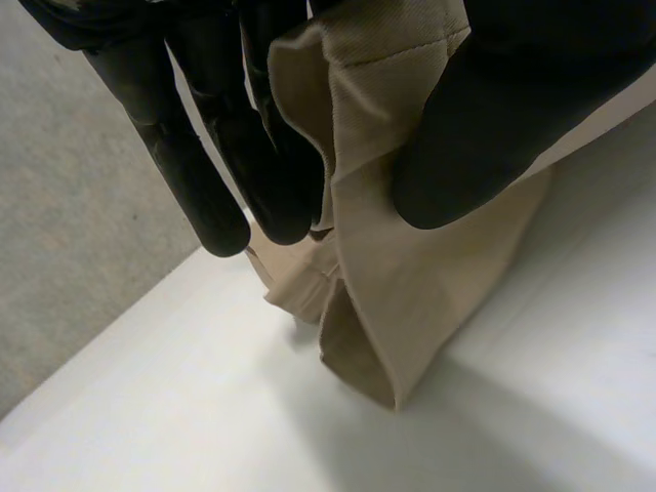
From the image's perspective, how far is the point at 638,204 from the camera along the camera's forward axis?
21.6 centimetres

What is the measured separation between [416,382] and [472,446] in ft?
0.14

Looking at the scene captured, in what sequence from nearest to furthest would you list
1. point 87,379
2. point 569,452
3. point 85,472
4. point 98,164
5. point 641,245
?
1. point 569,452
2. point 641,245
3. point 85,472
4. point 87,379
5. point 98,164

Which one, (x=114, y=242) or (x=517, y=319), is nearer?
(x=517, y=319)

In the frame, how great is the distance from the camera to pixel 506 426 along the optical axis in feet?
0.55

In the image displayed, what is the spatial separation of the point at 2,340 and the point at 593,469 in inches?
27.53

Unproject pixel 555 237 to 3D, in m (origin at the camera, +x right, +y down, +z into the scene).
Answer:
(0.130, -0.007, 0.231)

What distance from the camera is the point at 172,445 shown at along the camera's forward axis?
11.12 inches

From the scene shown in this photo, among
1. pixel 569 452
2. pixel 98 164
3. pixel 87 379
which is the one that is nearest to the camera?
pixel 569 452

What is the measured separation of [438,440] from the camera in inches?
7.00

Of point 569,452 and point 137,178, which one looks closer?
point 569,452

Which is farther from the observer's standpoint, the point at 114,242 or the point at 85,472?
the point at 114,242

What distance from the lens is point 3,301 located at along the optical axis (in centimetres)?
55.5

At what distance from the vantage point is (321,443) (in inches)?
8.33

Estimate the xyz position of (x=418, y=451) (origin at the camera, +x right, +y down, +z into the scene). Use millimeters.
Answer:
(40, 90, 179)

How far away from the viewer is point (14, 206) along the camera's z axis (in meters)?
0.54

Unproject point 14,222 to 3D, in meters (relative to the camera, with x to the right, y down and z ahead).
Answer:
(-0.429, -0.036, 0.544)

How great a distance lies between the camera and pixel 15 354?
57.4 centimetres

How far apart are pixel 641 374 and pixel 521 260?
0.292 ft

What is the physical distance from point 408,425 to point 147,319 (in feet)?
1.44

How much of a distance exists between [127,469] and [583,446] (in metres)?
0.29

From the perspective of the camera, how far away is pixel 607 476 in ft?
0.45

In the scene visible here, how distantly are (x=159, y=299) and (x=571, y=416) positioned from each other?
0.53 m
